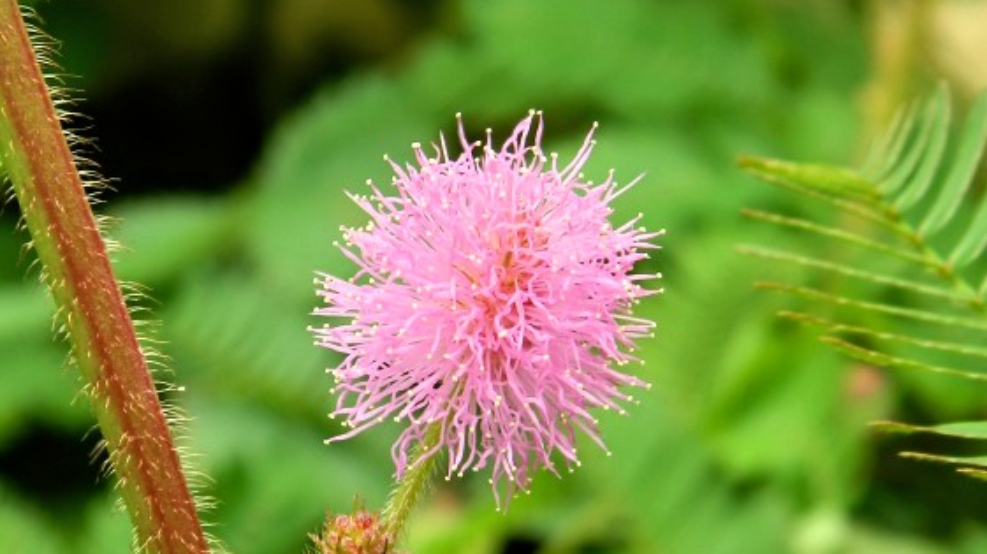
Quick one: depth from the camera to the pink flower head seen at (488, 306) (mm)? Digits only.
133
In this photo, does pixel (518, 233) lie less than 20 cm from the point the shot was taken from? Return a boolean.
True
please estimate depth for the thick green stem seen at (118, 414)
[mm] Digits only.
130
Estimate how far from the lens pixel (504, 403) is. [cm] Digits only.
13.2
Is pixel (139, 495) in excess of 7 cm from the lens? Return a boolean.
True
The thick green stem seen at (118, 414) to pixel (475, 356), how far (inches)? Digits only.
0.7
